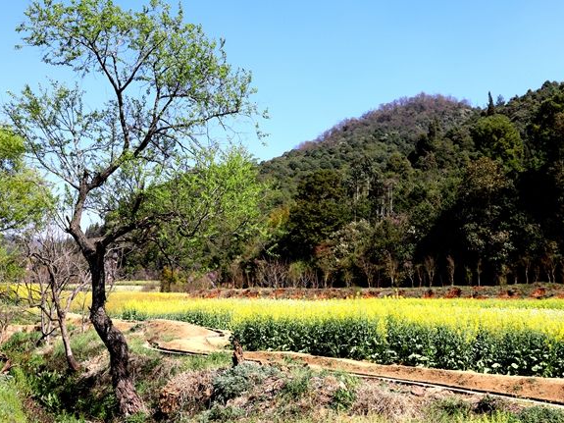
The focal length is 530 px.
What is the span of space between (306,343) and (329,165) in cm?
6231

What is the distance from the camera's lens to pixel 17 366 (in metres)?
15.6

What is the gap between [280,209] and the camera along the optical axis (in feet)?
190

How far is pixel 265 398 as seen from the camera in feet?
31.8

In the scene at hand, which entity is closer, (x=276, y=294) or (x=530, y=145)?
(x=276, y=294)

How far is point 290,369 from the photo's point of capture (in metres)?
10.7

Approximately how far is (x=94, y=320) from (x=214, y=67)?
5814mm

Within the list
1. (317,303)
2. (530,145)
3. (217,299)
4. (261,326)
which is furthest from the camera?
(530,145)

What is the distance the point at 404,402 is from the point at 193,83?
24.3 feet

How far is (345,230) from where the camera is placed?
4794 cm

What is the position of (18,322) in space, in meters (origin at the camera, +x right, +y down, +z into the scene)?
(-12.18, 5.12, 24.42)

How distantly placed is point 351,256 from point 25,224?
29323 millimetres

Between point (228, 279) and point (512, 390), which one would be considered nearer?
point (512, 390)

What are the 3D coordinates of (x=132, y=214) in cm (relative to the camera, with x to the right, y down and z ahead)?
(-317, 6, 1121)

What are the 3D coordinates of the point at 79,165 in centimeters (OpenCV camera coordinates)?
(-434, -99, 1136)

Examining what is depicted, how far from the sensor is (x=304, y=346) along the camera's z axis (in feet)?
46.8

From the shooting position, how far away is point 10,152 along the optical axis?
1915 cm

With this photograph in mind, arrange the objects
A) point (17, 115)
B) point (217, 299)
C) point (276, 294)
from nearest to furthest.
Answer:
point (17, 115) → point (217, 299) → point (276, 294)

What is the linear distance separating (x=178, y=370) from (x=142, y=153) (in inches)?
210

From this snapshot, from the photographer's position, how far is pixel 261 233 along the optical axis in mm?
10692

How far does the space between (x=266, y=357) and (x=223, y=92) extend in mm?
7002

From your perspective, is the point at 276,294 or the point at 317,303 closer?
the point at 317,303

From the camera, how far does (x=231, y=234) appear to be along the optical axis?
10910 millimetres
